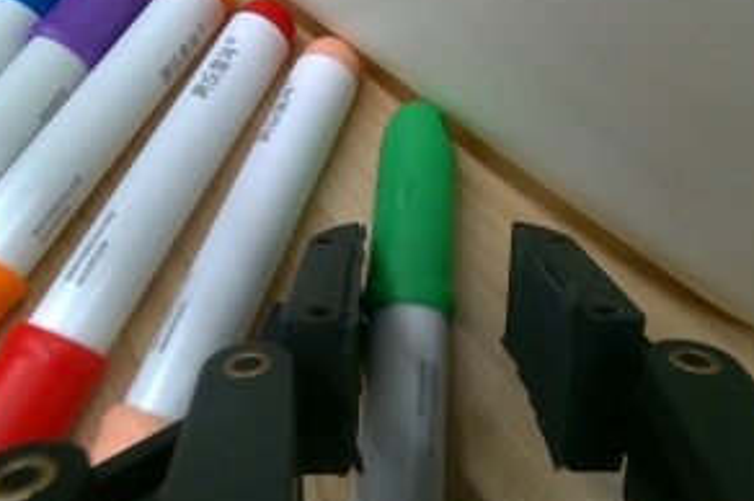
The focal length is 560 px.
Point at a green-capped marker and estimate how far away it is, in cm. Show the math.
Position in the image: (411, 218)
Endpoints: (375, 208), (455, 211)
Apparent size = sqrt((455 - 375)^2 + (211 - 208)^2) = 80 px
True size: about 1.4 cm
Distance from the camera = focal length * true size / apparent size = 560 * 1.4 / 80 = 9.8 cm
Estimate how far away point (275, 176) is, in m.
0.11
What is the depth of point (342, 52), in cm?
13.0
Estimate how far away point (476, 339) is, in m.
0.11
